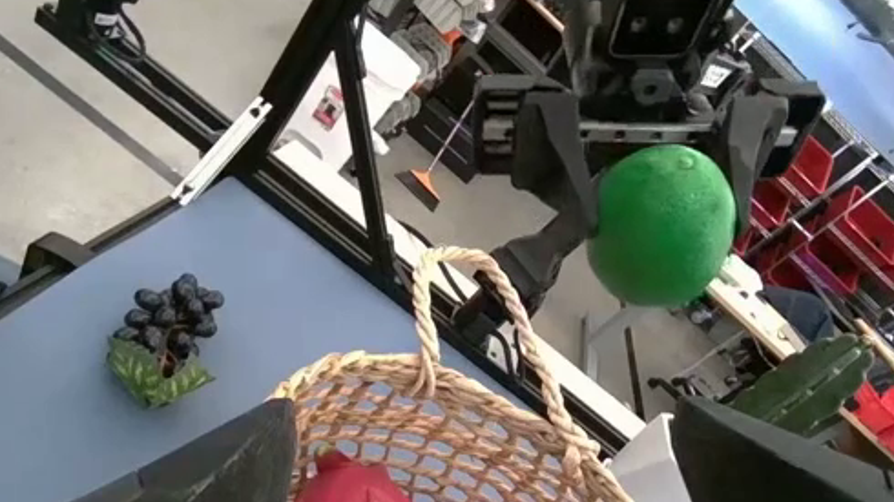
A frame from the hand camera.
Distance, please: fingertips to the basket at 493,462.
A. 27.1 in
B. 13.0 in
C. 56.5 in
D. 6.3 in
B
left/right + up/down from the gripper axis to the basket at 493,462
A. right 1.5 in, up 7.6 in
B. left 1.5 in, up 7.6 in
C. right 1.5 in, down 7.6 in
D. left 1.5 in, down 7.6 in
C
